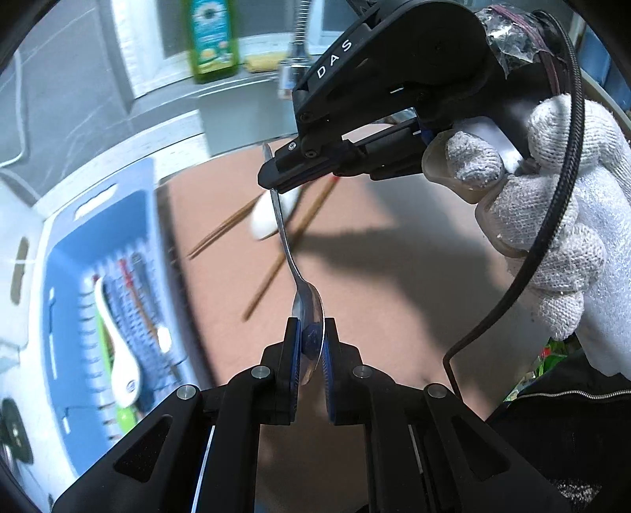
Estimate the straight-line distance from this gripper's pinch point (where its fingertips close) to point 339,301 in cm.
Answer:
8.7

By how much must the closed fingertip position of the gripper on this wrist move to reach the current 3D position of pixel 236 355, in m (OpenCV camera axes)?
(-0.065, 0.045, 0.060)

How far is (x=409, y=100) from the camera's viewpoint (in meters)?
0.091

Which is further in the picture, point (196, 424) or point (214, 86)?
point (214, 86)

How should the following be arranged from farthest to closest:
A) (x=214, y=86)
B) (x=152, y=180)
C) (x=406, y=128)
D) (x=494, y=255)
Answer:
(x=214, y=86) > (x=494, y=255) > (x=152, y=180) > (x=406, y=128)

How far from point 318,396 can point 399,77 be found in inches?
8.53

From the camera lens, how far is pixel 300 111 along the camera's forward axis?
0.109m

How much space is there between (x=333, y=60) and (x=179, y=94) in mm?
403

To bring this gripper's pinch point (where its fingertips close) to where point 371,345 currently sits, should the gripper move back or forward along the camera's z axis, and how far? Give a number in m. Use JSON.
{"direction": "forward", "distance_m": 0.067}

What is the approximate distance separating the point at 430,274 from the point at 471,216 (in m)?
0.133

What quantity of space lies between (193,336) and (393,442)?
0.200 m

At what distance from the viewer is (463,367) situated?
0.189 metres

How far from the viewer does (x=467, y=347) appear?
7.79 inches

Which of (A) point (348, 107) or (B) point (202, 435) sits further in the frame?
(A) point (348, 107)

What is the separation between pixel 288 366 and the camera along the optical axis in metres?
0.083

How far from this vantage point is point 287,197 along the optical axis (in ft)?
0.820

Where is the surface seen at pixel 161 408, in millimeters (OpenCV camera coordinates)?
(-46, 45, 54)

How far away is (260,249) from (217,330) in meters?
0.089

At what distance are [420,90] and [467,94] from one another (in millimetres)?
23

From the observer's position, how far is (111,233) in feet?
0.737

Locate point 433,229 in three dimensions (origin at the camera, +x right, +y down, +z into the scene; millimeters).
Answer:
(143, -38, 260)

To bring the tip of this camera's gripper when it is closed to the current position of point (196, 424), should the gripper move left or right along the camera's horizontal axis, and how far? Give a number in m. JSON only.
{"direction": "left", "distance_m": 0.035}

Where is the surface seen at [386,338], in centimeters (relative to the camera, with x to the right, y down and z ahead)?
(6.6, 6.7, 20.1)

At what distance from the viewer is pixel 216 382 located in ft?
0.588

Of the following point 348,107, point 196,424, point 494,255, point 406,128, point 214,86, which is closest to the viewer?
point 196,424

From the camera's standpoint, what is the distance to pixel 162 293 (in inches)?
6.02

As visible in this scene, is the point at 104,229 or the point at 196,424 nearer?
the point at 196,424
